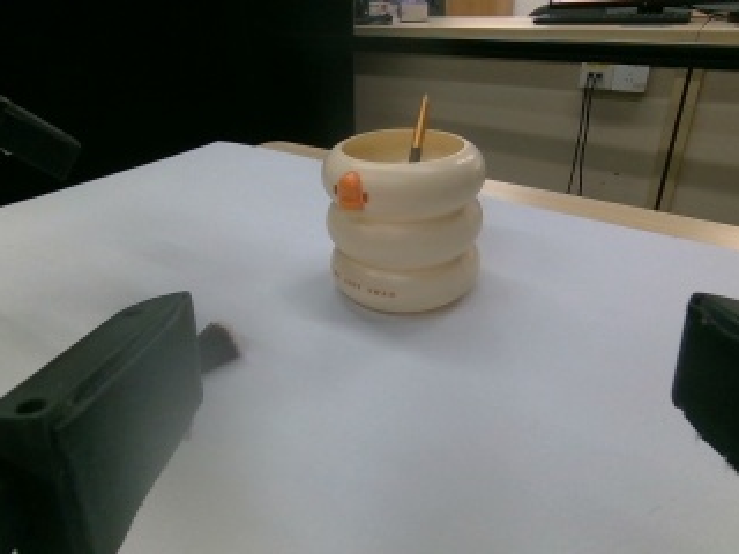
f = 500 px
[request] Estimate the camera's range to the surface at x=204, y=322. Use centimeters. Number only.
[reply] 33.2
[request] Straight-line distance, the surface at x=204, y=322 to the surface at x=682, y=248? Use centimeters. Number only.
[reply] 35.9
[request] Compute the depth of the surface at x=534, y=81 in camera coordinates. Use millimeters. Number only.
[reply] 1462
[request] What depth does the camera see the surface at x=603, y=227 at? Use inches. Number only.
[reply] 16.4
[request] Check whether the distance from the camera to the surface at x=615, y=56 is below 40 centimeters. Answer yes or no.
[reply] no
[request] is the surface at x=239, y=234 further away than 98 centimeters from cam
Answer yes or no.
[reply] no
